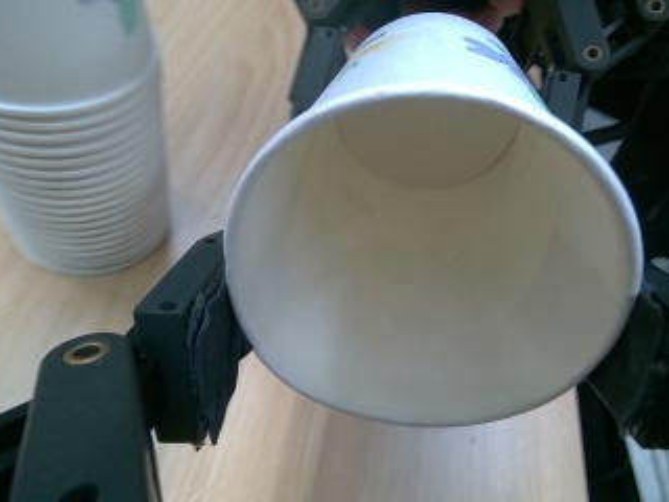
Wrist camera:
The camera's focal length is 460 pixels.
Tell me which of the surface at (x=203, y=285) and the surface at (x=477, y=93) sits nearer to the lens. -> the surface at (x=477, y=93)
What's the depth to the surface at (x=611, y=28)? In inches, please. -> 5.2 in
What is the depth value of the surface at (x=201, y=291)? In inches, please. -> 3.0 in
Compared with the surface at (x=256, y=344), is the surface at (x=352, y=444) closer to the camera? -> no
